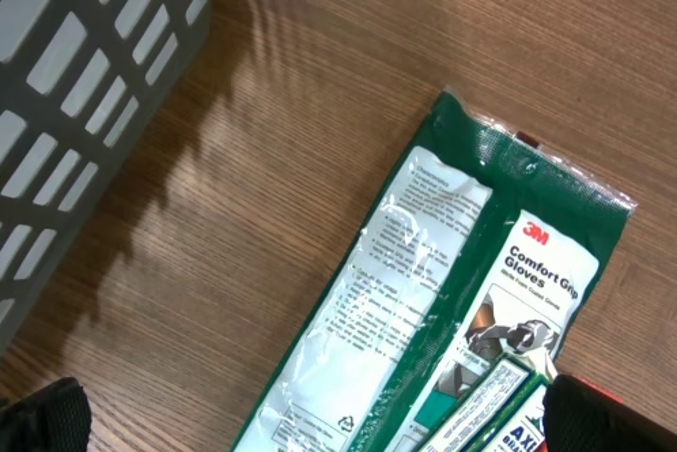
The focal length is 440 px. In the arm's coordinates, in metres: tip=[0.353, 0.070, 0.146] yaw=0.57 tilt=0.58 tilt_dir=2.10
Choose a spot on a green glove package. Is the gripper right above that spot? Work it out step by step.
Green glove package: at (471, 270)
Going straight down, the gripper lands at: (309, 342)
Error right in the picture ≈ 0.087 m
Error up in the picture ≈ 0.039 m
Picture right, in the arm's axes = (cos(yaw), sin(yaw)) = (cos(0.57), sin(0.57)) = (0.842, 0.540)
Picture up, in the arm's axes = (-sin(yaw), cos(yaw)) = (-0.540, 0.842)
Move = error right × picture right + error up × picture up = 0.087 × (0.842, 0.540) + 0.039 × (-0.540, 0.842) = (0.052, 0.080) m
Goal = tip + move = (0.353, 0.070) + (0.052, 0.080) = (0.405, 0.150) m
Distance to move = √(0.052² + 0.080²) = 0.095 m
Lined up (within 0.02 m)? 0.095 ≥ 0.02, so no
